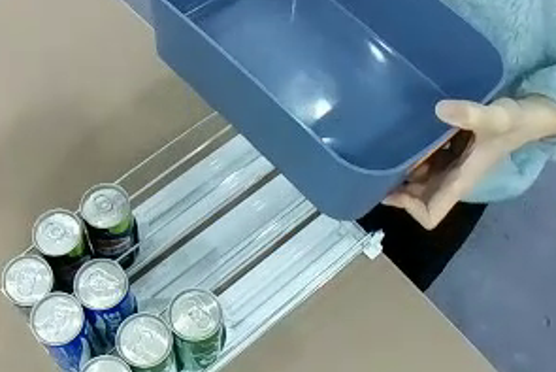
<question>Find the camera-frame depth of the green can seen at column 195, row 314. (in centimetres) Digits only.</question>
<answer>61.9</answer>
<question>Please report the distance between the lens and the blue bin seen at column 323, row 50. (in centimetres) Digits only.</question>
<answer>64.1</answer>
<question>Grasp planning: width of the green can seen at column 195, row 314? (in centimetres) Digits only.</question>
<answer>4.7</answer>
